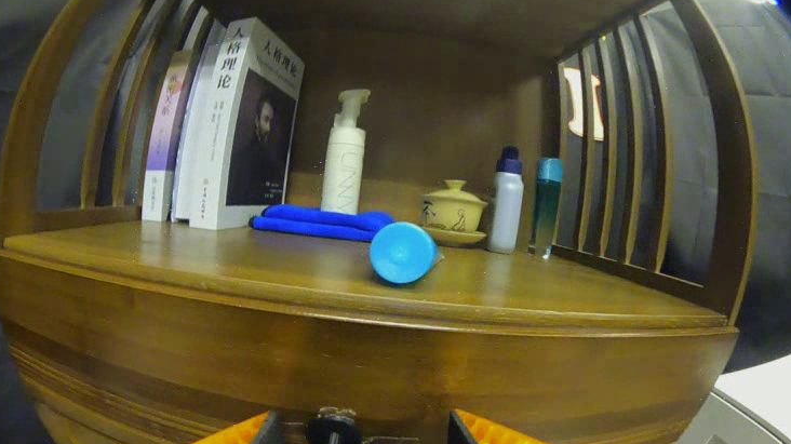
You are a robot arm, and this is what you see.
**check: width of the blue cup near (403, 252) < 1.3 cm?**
nope

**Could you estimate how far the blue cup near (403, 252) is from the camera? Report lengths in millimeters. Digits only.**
169

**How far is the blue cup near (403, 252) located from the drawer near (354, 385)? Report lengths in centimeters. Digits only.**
7.5

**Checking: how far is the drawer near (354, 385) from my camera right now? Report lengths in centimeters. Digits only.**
14.8

